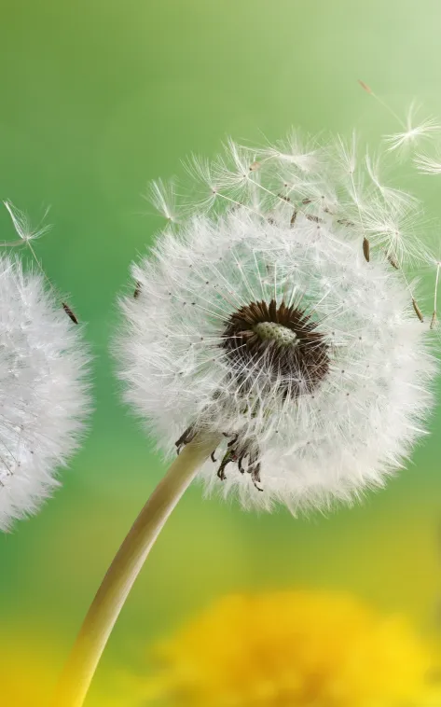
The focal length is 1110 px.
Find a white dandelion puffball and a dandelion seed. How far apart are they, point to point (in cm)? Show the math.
White dandelion puffball: at (284, 327), depth ≈ 14.8 cm
Dandelion seed: at (163, 199), depth ≈ 16.8 cm
Gap in the image plane ≈ 2.6 cm
Depth gap = 16.8 - 14.8 = 2.0 cm
Total distance = sqrt(gap in the image plane^2 + depth gap^2) = sqrt(2.6^2 + 2.0^2) = 3.3 cm
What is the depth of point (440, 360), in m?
0.159
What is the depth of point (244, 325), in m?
0.149
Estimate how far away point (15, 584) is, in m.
0.176
